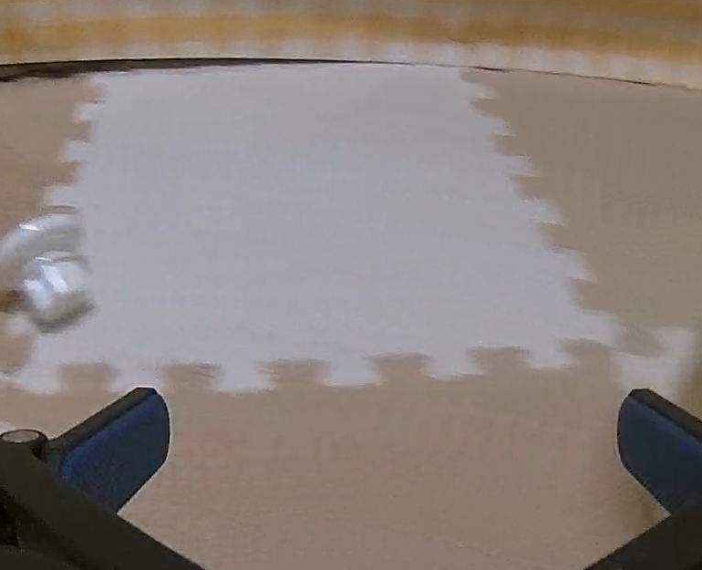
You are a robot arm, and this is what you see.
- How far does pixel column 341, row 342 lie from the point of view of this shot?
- 31.4 cm
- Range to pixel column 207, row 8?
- 46.1 cm
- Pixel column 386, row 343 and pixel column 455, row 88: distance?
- 26.1 cm
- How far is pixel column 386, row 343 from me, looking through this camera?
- 31.6 cm
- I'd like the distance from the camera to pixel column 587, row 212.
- 40.3 cm
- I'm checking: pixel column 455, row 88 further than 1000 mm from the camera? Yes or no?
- no
